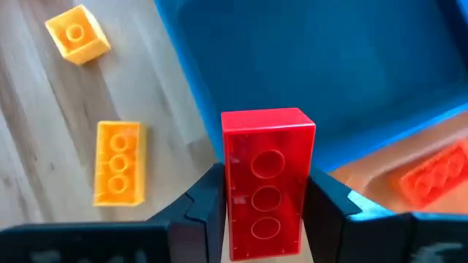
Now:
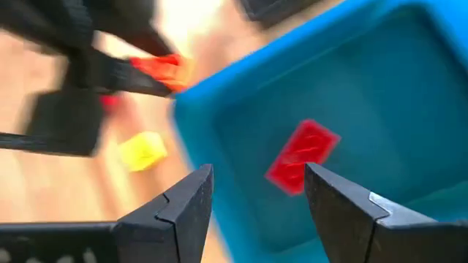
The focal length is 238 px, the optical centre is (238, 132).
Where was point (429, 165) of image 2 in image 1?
[400, 81]
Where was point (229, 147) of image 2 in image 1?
[197, 46]
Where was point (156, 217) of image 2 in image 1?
on the gripper
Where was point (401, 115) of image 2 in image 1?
[380, 30]
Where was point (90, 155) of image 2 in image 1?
moved
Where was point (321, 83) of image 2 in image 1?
out of view
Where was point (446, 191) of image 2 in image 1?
[412, 105]
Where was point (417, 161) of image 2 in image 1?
[390, 76]
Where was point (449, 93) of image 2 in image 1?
[420, 15]
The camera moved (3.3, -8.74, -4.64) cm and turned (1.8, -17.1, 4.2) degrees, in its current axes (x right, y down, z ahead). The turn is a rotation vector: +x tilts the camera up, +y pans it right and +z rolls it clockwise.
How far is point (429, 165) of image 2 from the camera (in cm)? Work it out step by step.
Same point in image 1: (400, 81)
Lens distortion: small
Corrected for the turn = (400, 81) rotated by (-1.8, 17.1, -4.2) degrees = (527, 56)
Shift in y = 56 − 165 = -109 px
Pixels from centre = 56 − 132 = -76 px
Depth = (focal length × move down − pixels from centre × move ahead) / shift = (238 × (-8.74) − (-76) × (-4.64)) / (-109) = (-2080.12 − 352.64) / (-109) = -2432.76 / (-109) = 22.3 cm
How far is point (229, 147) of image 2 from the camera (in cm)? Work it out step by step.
Same point in image 1: (197, 46)
Lens distortion: small
Corrected for the turn = (197, 46) rotated by (-1.8, 17.1, -4.2) degrees = (263, 56)
Shift in y = 56 − 147 = -91 px
Pixels from centre = 56 − 132 = -76 px
Depth = (focal length × move down − pixels from centre × move ahead) / shift = (238 × (-8.74) − (-76) × (-4.64)) / (-91) = (-2080.12 − 352.64) / (-91) = -2432.76 / (-91) = 26.7 cm
